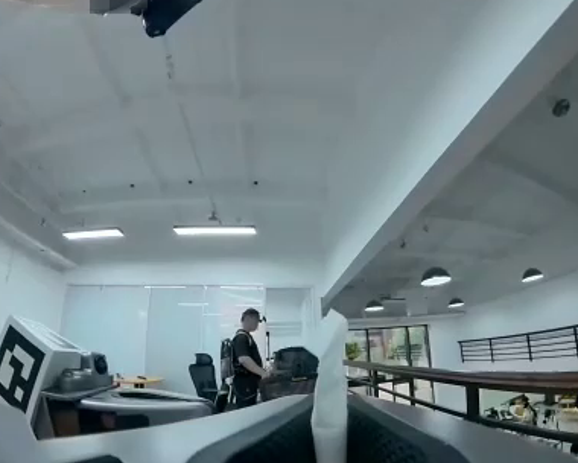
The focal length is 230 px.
**Question:** Checking: how far is the spot at (231, 220) from my camera right now?
(A) 8.32 metres
(B) 4.65 metres
(C) 2.60 metres
**Answer:** B

**Question:** Checking: how far is the spot at (429, 250) from my camera right now?
(A) 1.63 metres
(B) 0.89 metres
(C) 2.98 metres
(D) 5.45 metres
**Answer:** D

**Question:** Checking: how far is the spot at (140, 306) from my camera right now?
(A) 11.37 metres
(B) 6.84 metres
(C) 4.11 metres
(D) 2.48 metres
**Answer:** C

**Question:** Checking: how far is the spot at (269, 299) from my camera right now?
(A) 7.59 metres
(B) 5.07 metres
**Answer:** B

**Question:** Checking: how far is the spot at (207, 325) from my camera right now?
(A) 5.93 metres
(B) 8.72 metres
(C) 4.03 metres
**Answer:** C

**Question:** Checking: how far is the spot at (527, 265) from my camera right now?
(A) 9.20 metres
(B) 19.35 metres
(C) 4.37 metres
(D) 40.72 metres
**Answer:** C

